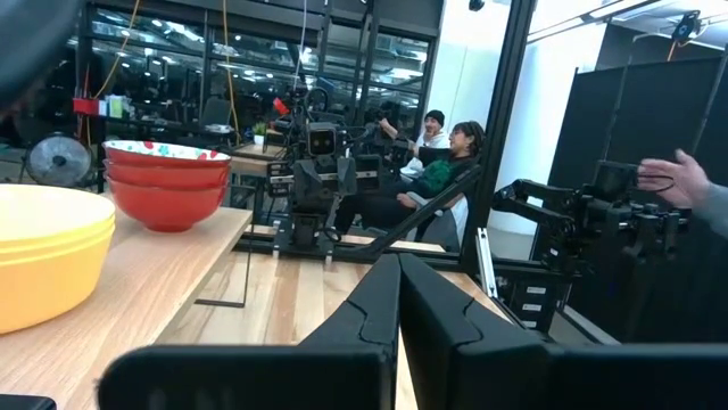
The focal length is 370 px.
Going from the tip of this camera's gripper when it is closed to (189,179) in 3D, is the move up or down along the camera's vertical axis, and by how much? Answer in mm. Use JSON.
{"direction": "up", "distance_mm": 47}

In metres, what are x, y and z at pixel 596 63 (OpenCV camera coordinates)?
(2.064, -1.301, 3.270)

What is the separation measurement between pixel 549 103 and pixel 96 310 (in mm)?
4064

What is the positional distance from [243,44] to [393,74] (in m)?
1.553

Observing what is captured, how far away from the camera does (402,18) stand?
3765 millimetres

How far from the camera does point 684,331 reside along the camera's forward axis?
65.35 inches

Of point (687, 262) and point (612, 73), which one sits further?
point (612, 73)

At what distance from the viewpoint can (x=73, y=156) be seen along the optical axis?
3439 mm

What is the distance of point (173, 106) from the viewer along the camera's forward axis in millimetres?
3832

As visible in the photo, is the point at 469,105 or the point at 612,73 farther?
the point at 469,105

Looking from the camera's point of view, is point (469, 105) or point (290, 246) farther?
point (469, 105)

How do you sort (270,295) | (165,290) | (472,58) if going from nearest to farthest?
(165,290)
(270,295)
(472,58)

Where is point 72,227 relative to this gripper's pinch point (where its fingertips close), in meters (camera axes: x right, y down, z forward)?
(-0.179, -0.008, 0.099)

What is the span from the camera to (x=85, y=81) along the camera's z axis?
3721 millimetres

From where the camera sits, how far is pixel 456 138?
2499 millimetres

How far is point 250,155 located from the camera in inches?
93.95

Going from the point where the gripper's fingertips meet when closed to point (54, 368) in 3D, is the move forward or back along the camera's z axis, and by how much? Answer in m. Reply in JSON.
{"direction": "forward", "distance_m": 0.070}

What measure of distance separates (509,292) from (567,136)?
2.169 meters

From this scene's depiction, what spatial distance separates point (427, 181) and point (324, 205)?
183.8 cm

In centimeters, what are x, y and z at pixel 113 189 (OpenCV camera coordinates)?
(-24.5, -1.8, 35.3)

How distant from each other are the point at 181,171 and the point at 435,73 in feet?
12.512

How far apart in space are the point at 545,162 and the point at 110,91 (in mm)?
4452

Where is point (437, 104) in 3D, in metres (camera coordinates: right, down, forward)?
(0.737, -1.083, 3.827)

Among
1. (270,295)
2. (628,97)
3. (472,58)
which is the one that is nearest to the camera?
(270,295)

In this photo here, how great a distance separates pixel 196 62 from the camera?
3750 mm

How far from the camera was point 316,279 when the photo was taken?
681mm

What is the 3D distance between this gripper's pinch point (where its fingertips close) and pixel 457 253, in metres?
0.818
